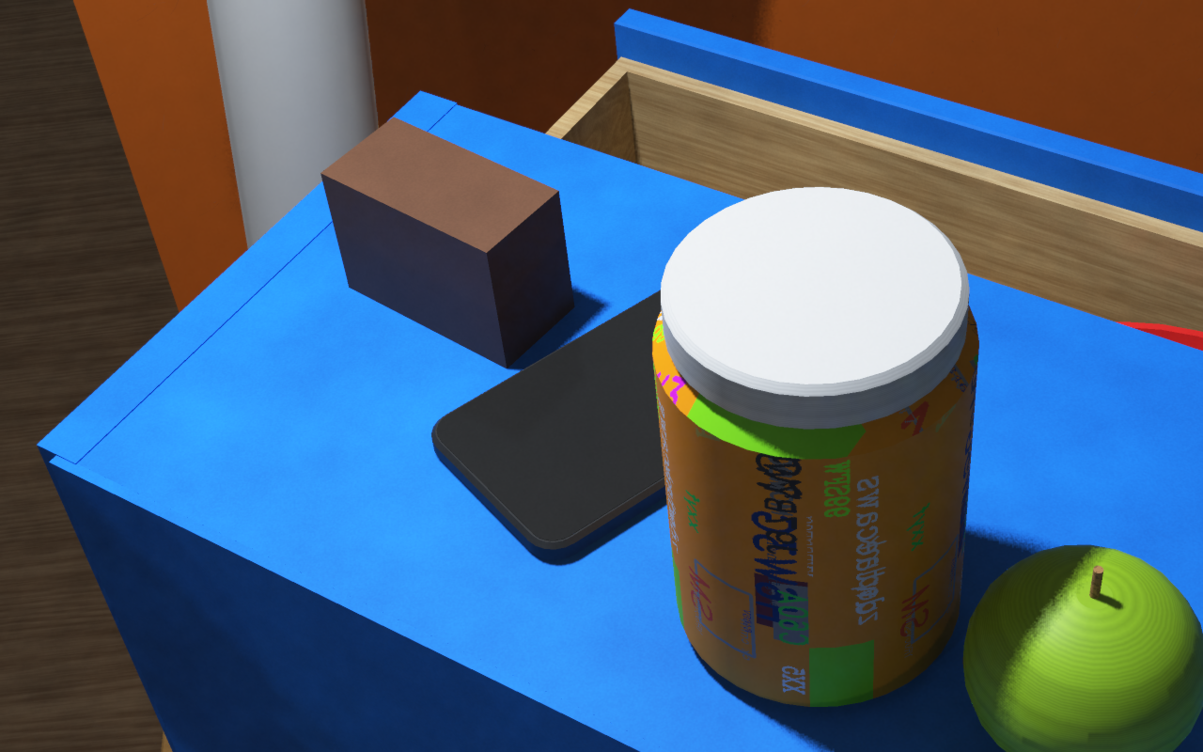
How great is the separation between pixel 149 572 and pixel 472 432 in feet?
0.410

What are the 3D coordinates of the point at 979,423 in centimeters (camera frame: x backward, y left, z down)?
(-59.3, -11.9, 1.5)

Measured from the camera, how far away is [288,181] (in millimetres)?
1003

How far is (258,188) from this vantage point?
1.013 m

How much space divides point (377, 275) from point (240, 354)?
5.4 centimetres

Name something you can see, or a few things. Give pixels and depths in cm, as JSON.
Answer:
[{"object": "jar", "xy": [817, 441], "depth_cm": 44.5}]

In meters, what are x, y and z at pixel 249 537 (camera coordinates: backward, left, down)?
(-0.586, 0.110, 0.050)

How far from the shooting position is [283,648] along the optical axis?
2.000 ft

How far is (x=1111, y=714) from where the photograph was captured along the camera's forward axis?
462 mm

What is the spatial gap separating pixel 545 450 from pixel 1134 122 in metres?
0.977

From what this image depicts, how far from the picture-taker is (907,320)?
0.447 m

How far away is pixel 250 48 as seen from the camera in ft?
3.135

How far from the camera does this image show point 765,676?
51.2 centimetres

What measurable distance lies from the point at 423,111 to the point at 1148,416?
30.4 cm

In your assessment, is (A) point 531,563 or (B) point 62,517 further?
(B) point 62,517

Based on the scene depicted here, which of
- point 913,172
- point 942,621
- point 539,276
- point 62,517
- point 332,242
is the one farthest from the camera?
point 62,517

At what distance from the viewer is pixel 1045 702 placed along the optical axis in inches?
18.34

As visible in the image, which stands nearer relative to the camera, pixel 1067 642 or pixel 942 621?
pixel 1067 642
